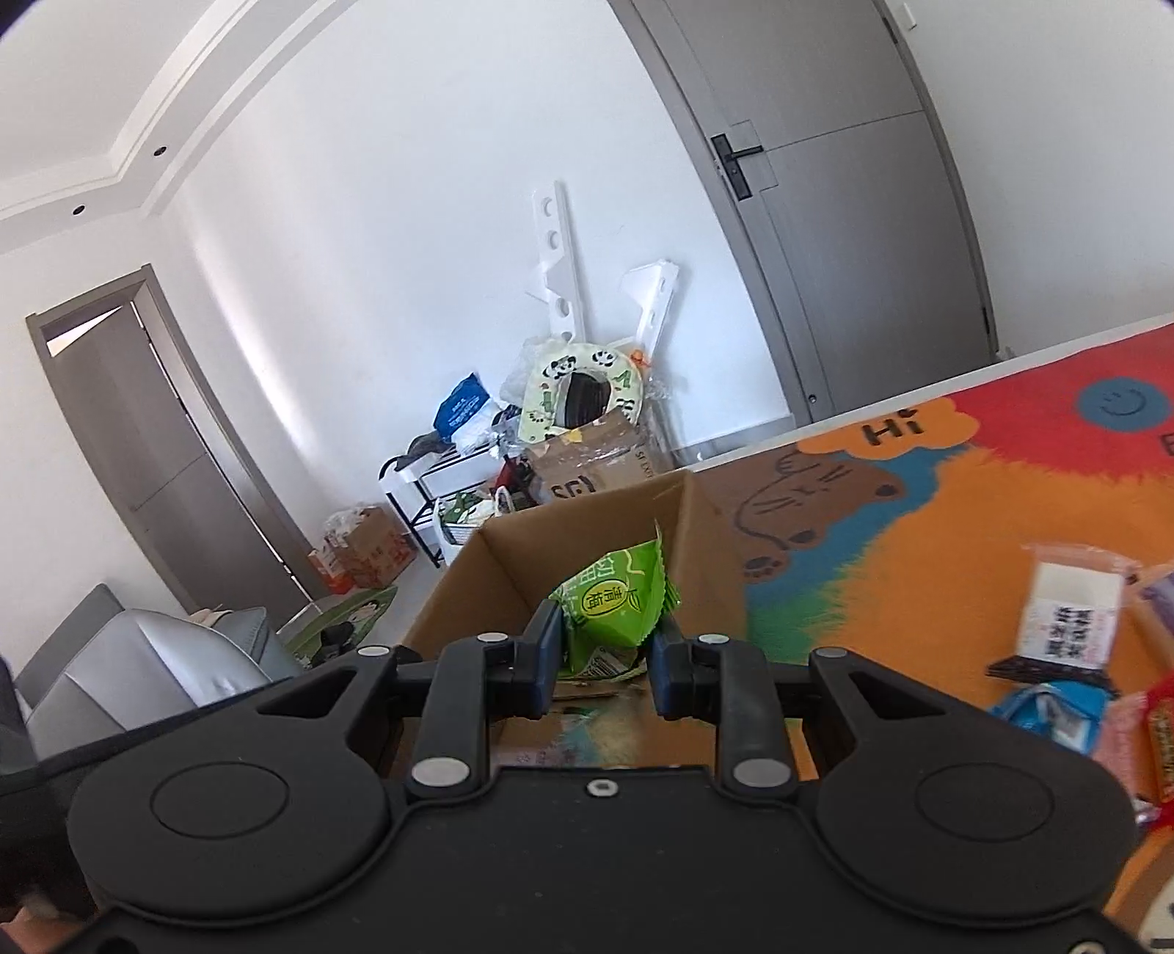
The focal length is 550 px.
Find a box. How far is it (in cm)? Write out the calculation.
Position in the image: (601, 455)
Edges: (539, 477), (658, 435)
Size in the image = √((658 − 539)² + (477 − 435)²) = 126 px
Physical size ≈ 42.1 cm
Depth = focal length × physical size ÷ size in the image = 550 × 42.1 ÷ 126 = 183.8 cm
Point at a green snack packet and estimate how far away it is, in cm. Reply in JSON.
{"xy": [613, 604], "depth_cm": 12.7}
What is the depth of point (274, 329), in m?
2.117
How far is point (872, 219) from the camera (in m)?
1.507
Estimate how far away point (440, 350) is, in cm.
203.7
